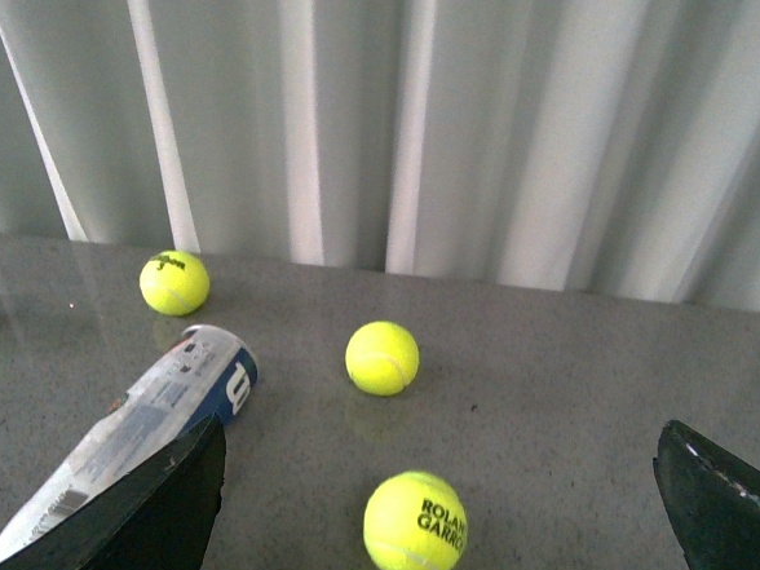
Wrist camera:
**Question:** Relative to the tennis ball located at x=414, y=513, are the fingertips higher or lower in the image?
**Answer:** higher

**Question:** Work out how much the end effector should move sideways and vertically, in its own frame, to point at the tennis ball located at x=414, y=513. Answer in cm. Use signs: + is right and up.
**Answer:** (0.6, -18.6)

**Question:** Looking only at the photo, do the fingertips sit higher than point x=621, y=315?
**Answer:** no

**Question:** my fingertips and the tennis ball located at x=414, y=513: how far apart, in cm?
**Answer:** 22.7

